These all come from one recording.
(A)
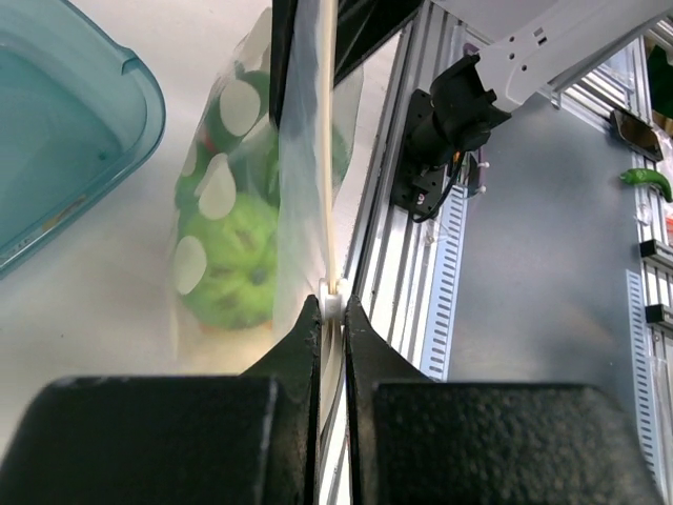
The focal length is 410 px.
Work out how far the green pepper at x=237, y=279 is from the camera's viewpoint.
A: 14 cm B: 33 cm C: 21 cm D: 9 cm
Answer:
C: 21 cm
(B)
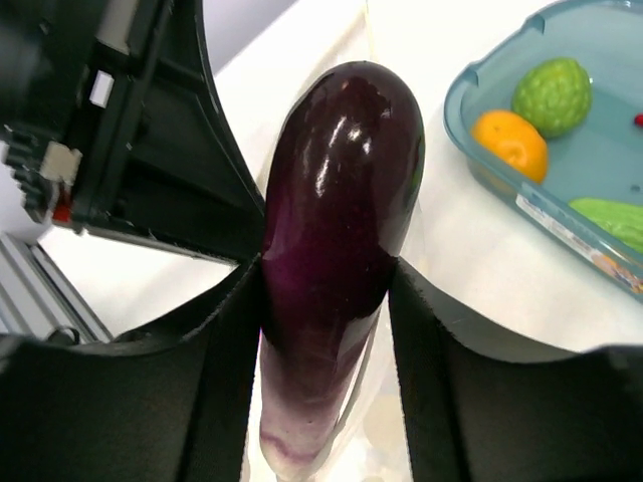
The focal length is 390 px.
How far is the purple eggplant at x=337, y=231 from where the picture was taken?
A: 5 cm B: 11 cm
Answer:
B: 11 cm
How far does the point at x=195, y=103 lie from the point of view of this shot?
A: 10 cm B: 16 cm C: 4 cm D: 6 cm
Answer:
B: 16 cm
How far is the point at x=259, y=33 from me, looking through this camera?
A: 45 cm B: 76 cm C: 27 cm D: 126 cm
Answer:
B: 76 cm
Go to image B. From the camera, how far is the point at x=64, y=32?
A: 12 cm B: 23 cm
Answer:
A: 12 cm
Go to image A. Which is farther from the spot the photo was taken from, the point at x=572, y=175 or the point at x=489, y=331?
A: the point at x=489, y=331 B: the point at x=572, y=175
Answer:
B: the point at x=572, y=175
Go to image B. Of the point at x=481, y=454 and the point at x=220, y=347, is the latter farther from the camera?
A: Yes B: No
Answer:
A: Yes
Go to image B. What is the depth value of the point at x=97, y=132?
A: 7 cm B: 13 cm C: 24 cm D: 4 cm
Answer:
B: 13 cm
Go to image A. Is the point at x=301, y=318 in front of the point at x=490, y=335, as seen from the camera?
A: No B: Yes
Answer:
B: Yes
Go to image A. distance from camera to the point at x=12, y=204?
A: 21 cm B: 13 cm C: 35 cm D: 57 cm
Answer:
C: 35 cm
